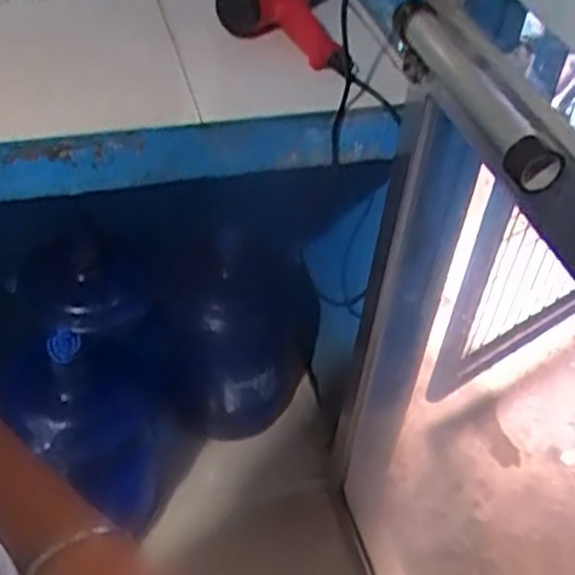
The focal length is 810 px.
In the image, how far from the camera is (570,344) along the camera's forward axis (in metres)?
2.031

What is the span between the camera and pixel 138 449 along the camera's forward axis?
1.537m

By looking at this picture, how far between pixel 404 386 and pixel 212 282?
1.336 ft

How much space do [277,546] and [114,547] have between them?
1.258 m

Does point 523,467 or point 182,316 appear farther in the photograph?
point 523,467

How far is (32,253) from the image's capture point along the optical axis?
1396 millimetres

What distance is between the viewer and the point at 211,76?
117.0 centimetres

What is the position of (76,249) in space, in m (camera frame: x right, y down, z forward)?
(-0.374, -0.067, 1.423)

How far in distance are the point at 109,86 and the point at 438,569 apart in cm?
108.4

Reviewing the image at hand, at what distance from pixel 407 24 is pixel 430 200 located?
281 mm

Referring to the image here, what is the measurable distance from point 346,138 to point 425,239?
21.0cm

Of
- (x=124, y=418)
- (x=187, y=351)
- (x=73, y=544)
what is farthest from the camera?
(x=187, y=351)

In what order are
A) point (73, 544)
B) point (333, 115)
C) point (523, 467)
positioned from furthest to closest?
point (523, 467), point (333, 115), point (73, 544)

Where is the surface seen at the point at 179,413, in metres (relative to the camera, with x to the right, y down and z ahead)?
(-0.211, 0.247, 1.561)

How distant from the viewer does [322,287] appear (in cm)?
149.0

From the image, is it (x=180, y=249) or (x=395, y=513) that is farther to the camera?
(x=395, y=513)

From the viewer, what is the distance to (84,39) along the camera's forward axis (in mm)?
1380

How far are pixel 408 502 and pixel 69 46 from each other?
111.3 centimetres

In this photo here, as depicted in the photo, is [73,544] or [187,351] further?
[187,351]

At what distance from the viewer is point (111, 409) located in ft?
4.455

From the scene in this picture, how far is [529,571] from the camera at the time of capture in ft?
5.383

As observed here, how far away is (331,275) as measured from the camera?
1.451 metres

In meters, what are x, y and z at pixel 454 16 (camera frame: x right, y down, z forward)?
(0.188, -0.305, 0.934)
